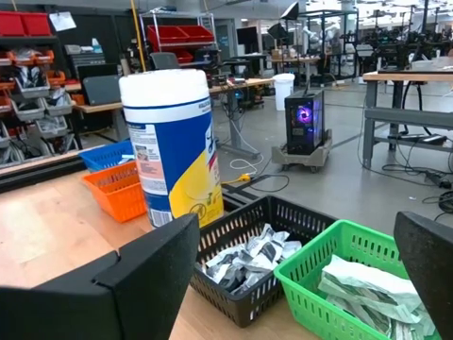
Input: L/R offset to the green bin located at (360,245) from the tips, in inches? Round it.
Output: right by 3
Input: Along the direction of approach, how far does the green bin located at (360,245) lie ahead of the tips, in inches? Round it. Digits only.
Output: 7
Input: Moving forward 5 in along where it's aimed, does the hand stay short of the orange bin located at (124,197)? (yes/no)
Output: yes
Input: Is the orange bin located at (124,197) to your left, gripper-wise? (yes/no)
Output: yes
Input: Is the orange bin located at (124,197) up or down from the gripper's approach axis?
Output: down
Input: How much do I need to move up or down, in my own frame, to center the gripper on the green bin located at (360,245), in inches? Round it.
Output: down by 5
